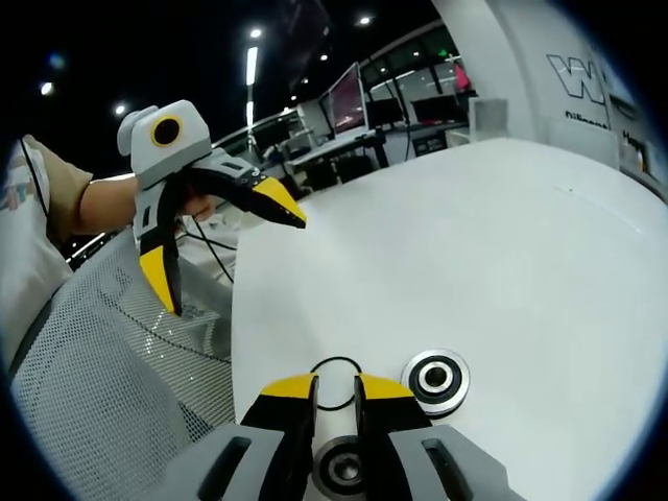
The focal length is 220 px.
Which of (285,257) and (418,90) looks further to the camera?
(418,90)

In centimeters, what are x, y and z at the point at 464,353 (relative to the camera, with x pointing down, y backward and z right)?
(6.1, -12.6, 8.9)

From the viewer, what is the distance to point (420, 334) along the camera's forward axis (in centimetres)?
15.3

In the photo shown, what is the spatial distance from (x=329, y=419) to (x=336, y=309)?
104mm

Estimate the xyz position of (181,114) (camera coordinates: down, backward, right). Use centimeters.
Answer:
(-12.7, -11.7, -13.1)

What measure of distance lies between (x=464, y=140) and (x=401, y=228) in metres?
1.615

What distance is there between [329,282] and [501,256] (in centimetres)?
19.0

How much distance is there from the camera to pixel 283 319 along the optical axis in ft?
0.707

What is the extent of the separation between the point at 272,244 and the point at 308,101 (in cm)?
469.4

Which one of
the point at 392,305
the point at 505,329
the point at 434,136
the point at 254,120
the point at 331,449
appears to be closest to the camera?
the point at 331,449

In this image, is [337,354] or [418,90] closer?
[337,354]

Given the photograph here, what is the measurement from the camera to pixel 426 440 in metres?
0.048

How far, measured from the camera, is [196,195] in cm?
18.3

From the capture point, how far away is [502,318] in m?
0.131

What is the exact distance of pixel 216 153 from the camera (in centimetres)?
16.5

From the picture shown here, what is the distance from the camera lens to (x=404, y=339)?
15.5 centimetres

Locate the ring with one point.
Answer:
(334, 367)

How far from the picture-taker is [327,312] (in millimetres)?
206
